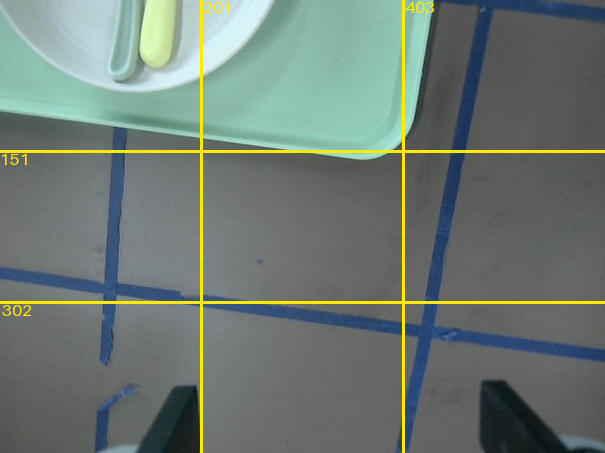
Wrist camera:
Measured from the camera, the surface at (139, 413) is 14.7 in away.
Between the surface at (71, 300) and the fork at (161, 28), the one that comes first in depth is the fork at (161, 28).
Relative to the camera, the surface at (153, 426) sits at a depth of 4.8 in.
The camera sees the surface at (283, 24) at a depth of 12.4 in.
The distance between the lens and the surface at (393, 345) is 14.0 in.
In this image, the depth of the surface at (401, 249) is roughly 13.4 in.
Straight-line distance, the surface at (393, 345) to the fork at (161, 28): 11.0 in.
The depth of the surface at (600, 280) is 13.4 in.
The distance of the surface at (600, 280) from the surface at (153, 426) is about 13.4 in.
